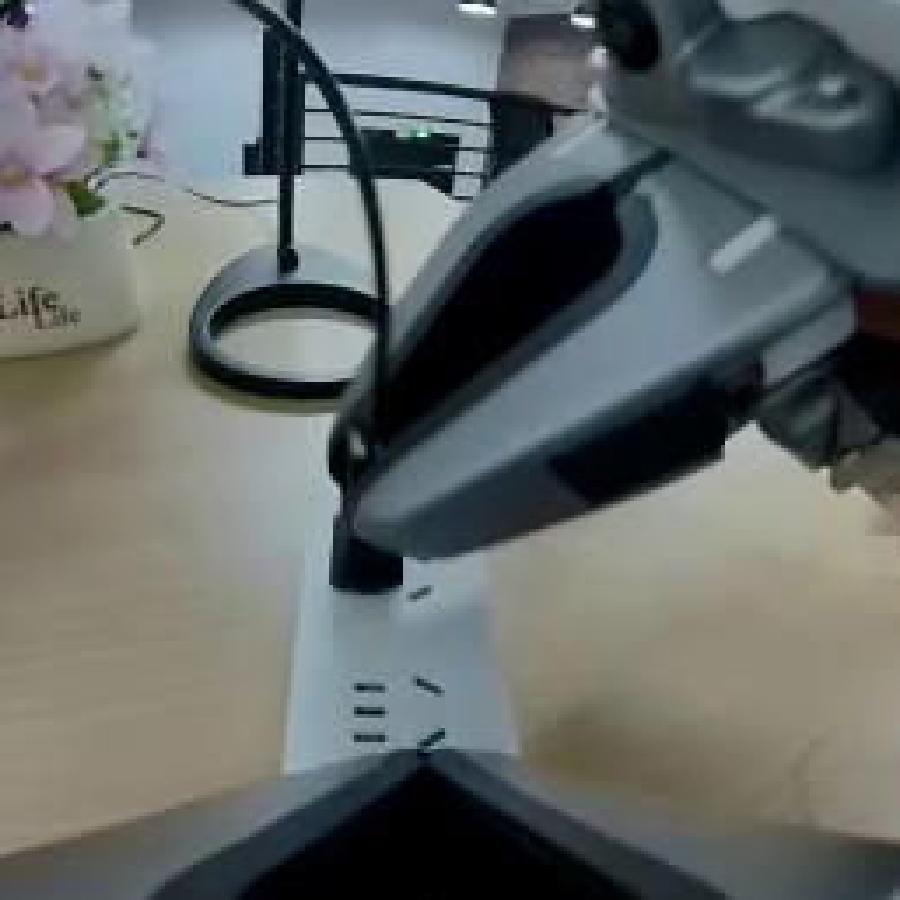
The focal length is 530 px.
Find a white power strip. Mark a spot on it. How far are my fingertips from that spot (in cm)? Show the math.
Where the fingertips would meet: pixel (430, 722), depth ~ 11.0 cm
White power strip: pixel (400, 691), depth ~ 13.1 cm
Forward = object depth - fingertip depth = 13.1 - 11.0 = 2.1 cm
Right of the fingertips ~ -0.6 cm
Down from the fingertips ~ 0.1 cm
Total distance = sqrt(forward**2 + right**2 + down**2) = sqrt(2.1**2 + (-0.6)**2 + 0.1**2) = 2.2 cm
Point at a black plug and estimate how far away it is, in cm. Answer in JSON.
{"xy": [369, 572], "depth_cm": 15.6}
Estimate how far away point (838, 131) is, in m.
0.069
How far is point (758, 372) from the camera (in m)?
0.086
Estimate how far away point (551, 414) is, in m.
0.098
